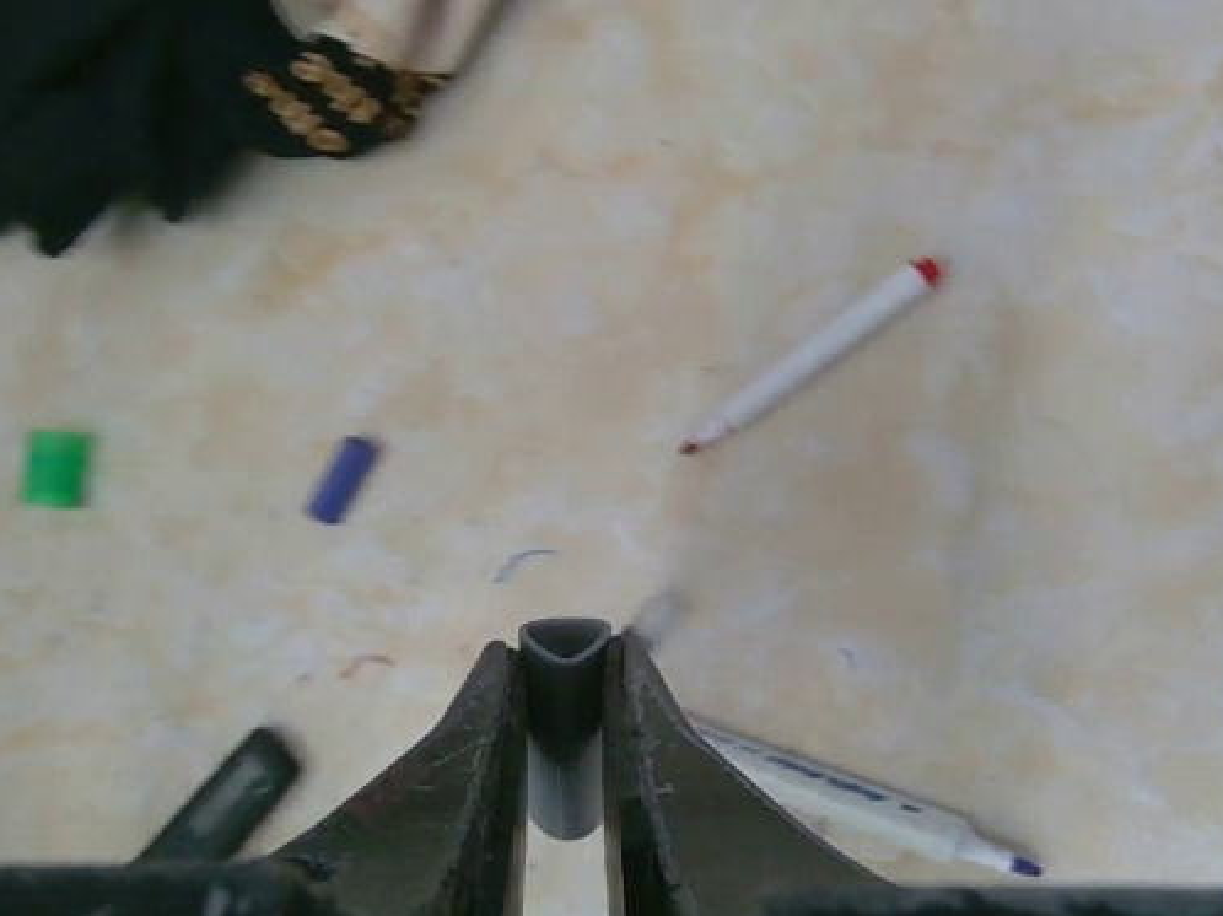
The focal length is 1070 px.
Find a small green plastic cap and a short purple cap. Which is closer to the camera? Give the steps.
Small green plastic cap: pixel (57, 467), depth: about 41.8 cm
Short purple cap: pixel (345, 480), depth: about 36.4 cm
Comparison: 36.4 < 41.8
Closer to the camera: short purple cap
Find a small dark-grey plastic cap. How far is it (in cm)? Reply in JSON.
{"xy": [563, 752], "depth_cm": 14.4}
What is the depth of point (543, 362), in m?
0.35
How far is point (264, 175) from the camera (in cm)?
41.1
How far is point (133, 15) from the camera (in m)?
0.36
